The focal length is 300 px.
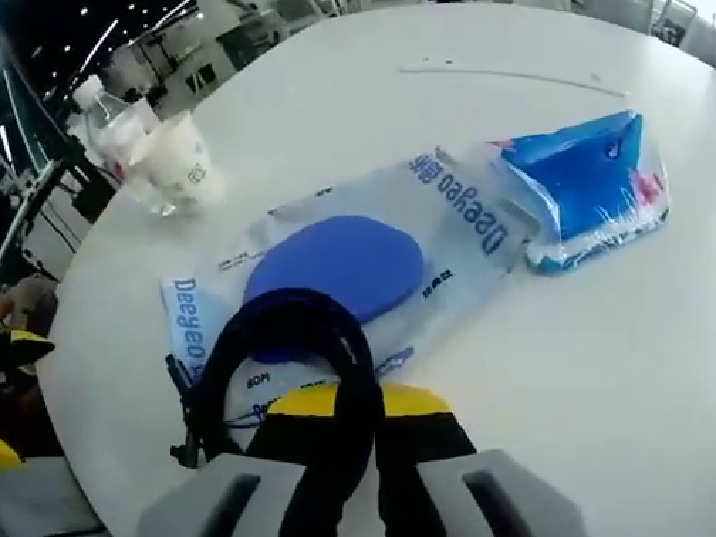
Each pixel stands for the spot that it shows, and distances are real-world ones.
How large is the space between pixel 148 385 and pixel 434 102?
347 mm

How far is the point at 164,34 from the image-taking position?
10.134 ft

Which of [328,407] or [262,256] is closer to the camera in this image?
[328,407]

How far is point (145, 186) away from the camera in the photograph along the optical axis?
23.9 cm

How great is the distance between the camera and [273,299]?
152 mm

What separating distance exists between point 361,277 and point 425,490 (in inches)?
4.35

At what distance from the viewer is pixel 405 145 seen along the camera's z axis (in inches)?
8.87

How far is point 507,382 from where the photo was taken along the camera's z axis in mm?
117

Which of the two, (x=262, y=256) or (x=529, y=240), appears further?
(x=262, y=256)

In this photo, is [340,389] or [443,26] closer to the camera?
[340,389]

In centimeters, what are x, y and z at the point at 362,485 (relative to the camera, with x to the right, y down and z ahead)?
(0.2, 9.7, 10.9)

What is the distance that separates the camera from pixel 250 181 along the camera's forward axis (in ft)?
0.85

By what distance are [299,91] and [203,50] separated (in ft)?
15.14

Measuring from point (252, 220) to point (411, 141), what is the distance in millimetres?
143

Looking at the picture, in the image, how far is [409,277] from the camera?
14.6 cm

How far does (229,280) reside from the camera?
0.18m

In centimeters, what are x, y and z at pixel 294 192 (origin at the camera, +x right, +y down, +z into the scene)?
(-5.0, -6.0, 23.0)

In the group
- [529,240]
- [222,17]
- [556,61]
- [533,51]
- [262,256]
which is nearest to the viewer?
[529,240]

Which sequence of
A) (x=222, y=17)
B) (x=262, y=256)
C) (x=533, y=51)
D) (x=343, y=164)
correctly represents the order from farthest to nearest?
(x=222, y=17) > (x=533, y=51) > (x=343, y=164) > (x=262, y=256)

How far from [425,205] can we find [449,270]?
0.04m

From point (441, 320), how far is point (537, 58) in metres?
0.38

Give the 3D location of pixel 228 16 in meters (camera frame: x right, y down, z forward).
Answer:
(-1.393, -2.672, 2.120)

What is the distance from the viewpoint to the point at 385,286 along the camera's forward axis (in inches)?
5.81
